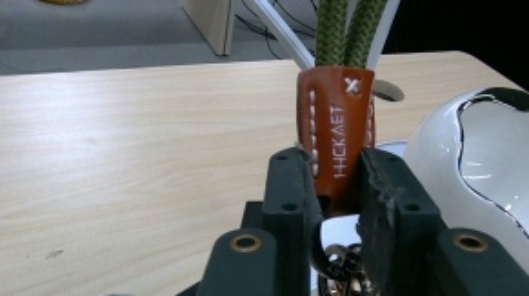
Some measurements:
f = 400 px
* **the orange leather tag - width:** 2.1 cm
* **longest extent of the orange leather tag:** 3.6 cm
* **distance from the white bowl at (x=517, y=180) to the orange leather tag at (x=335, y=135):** 26.5 cm
